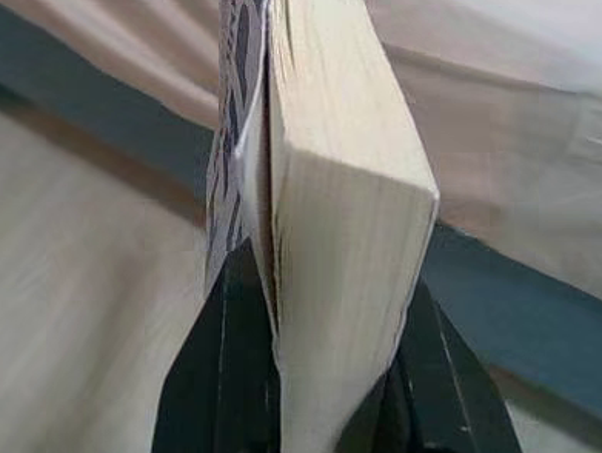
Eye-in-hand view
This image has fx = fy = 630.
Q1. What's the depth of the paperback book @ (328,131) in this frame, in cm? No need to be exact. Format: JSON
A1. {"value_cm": 7}

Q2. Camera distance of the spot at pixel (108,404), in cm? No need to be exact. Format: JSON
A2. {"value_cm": 68}

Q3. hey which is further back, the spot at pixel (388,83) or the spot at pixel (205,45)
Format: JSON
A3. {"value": "spot at pixel (205,45)"}

